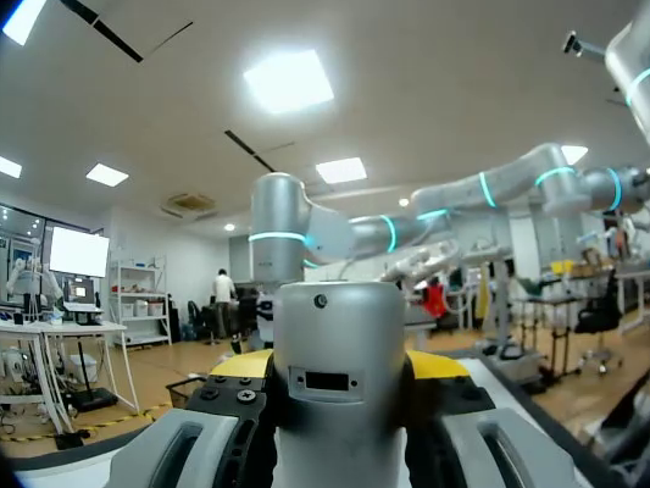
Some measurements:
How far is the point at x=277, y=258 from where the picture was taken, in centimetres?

About 40 centimetres.

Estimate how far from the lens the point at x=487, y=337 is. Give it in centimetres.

It's roughly 197 centimetres from the lens.

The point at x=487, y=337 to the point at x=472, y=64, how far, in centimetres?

Best guess: 247 centimetres.

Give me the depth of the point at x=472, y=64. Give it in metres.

About 1.51 metres.

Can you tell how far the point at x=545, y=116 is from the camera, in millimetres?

About 1902 millimetres from the camera.

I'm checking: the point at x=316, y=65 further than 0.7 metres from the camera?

Yes

